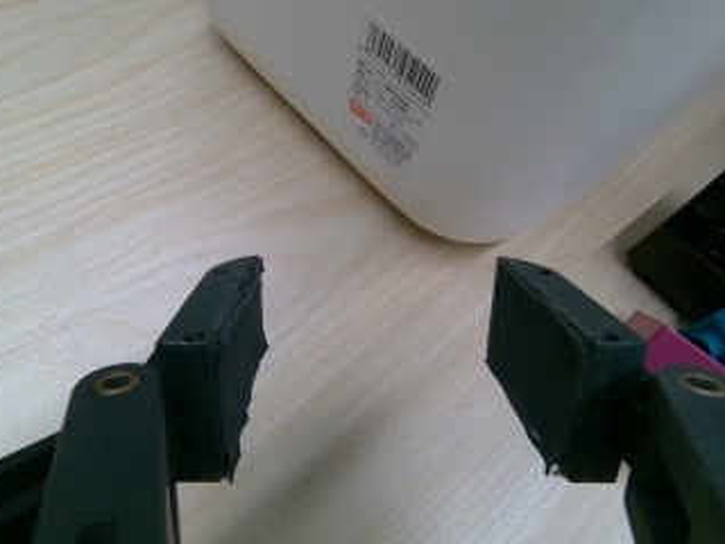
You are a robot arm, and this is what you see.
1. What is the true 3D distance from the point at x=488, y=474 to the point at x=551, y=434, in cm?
7 centimetres.
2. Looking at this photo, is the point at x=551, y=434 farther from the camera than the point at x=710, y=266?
No.
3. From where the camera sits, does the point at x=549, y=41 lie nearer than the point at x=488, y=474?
Yes.
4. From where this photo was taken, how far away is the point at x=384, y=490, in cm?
13 centimetres.
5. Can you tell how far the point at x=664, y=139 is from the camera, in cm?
23 centimetres.
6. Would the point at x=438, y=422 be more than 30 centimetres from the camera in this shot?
No.
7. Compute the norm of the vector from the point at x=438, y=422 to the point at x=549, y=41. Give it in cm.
10 centimetres.
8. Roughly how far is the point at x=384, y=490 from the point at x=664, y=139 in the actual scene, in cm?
20 centimetres.
